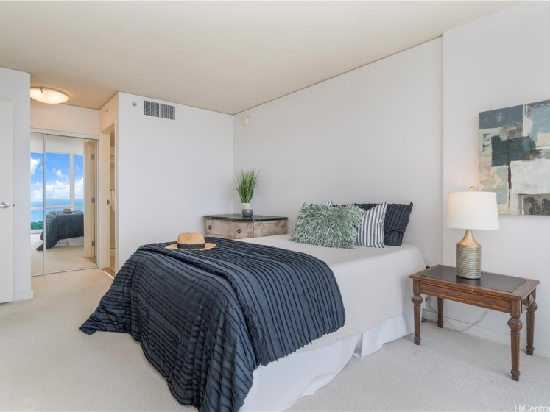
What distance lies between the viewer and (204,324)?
1.55 metres

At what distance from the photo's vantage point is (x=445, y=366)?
209 cm

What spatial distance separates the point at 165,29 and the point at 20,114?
6.96ft

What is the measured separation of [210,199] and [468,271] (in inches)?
149

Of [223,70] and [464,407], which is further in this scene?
[223,70]

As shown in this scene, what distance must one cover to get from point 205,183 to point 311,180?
1908 mm

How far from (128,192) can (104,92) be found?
1362 millimetres

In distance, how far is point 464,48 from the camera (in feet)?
8.56

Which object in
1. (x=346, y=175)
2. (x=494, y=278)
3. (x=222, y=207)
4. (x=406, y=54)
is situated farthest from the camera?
(x=222, y=207)

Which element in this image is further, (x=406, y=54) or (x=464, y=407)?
(x=406, y=54)

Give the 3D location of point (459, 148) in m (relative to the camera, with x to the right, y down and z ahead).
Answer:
(1.54, -0.49, 2.65)

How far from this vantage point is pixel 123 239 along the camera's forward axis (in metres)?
4.11

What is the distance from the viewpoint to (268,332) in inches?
59.9

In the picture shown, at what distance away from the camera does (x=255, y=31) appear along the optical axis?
2641mm

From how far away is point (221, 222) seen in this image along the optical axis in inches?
177

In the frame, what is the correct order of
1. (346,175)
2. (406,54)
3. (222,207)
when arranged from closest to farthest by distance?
(406,54)
(346,175)
(222,207)

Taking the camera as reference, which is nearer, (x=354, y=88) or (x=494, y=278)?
(x=494, y=278)

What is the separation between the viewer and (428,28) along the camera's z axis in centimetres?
265

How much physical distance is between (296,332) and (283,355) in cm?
14

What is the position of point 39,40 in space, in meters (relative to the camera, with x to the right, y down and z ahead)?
(-2.12, -1.49, 2.74)

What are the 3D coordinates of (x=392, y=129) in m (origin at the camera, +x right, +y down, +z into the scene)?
(1.17, -0.77, 3.13)

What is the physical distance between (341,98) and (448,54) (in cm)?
115

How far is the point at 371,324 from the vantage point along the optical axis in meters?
2.17
